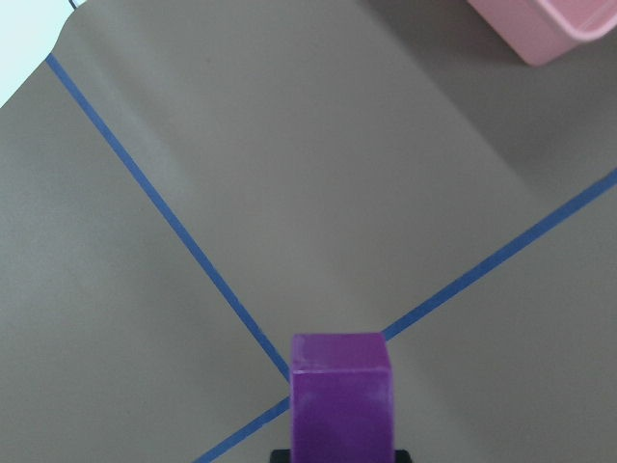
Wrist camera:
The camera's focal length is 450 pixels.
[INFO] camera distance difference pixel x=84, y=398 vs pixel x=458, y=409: 7.7 centimetres
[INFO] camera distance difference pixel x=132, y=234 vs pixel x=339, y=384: 29.7 centimetres
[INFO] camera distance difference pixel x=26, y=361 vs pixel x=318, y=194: 8.1 centimetres
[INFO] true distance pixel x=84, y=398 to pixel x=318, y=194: 32.0 centimetres
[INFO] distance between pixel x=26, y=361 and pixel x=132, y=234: 18.9 centimetres
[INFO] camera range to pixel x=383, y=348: 14.1 centimetres
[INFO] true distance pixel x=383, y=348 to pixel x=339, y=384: 2.0 centimetres
